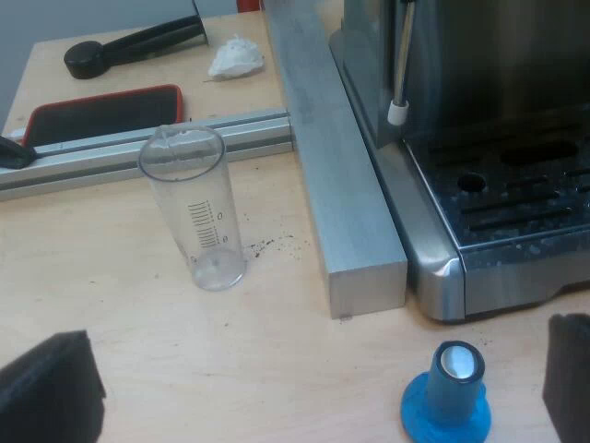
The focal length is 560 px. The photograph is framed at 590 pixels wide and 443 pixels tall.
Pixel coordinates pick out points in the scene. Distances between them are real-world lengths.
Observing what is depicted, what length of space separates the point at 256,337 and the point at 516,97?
0.826ft

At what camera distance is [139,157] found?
337mm

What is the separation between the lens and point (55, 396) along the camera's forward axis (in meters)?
0.10

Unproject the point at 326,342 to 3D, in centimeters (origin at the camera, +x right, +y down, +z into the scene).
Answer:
(1.6, 7.0, 36.7)

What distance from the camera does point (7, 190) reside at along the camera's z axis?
0.48 meters

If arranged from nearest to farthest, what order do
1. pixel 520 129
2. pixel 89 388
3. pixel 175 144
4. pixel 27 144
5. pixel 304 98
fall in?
1. pixel 89 388
2. pixel 175 144
3. pixel 520 129
4. pixel 304 98
5. pixel 27 144

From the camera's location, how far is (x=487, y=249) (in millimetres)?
338

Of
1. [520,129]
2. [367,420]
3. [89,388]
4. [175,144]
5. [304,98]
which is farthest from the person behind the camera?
[304,98]

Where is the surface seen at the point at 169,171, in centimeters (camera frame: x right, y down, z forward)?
(-8.6, -4.2, 36.2)

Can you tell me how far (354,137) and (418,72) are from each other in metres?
0.07

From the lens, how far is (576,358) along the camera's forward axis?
0.11 metres

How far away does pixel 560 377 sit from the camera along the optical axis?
0.370ft

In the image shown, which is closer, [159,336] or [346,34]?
[159,336]

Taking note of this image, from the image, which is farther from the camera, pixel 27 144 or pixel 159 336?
pixel 27 144

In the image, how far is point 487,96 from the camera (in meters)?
0.40

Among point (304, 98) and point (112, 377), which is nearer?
point (112, 377)

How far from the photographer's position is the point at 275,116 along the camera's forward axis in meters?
0.50

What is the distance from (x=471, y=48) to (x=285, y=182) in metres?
0.18

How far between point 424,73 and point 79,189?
0.31m

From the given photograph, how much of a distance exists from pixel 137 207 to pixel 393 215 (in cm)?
21.9

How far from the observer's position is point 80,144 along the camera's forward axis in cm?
49.0

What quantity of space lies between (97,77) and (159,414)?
411mm

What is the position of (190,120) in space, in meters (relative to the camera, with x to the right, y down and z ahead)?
(-0.110, -0.113, 0.550)
